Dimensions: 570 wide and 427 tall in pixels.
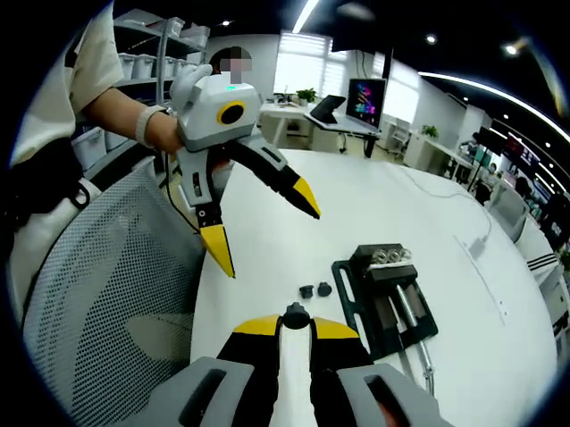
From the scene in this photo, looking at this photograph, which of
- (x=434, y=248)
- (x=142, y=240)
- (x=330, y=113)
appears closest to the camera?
(x=142, y=240)

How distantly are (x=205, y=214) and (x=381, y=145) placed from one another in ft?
16.132

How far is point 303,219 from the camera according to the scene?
0.345 m

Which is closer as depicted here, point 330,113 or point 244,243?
point 244,243

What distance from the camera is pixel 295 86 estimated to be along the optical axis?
3601 mm

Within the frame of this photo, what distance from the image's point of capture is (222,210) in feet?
1.137

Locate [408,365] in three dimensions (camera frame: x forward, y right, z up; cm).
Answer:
(13.6, 15.0, -18.4)

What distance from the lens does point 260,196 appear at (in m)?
0.394

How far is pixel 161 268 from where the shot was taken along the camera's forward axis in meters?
0.199

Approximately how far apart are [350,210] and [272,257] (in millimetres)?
208

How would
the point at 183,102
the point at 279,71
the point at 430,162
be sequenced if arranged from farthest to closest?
the point at 279,71
the point at 430,162
the point at 183,102

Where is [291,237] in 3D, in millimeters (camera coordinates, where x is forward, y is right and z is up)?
(305, 11, -38)

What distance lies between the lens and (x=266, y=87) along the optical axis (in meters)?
3.609

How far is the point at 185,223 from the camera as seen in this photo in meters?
0.245

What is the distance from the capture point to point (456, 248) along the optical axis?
31.5cm

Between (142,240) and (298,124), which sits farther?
(298,124)

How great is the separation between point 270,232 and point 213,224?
16.1cm

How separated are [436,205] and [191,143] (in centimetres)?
66.4

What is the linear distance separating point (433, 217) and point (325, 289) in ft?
1.375

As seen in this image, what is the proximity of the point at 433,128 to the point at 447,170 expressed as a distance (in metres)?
0.969

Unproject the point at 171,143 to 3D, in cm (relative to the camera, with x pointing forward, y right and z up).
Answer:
(17.3, -12.5, 7.9)

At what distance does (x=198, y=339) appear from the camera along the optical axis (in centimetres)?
16.0
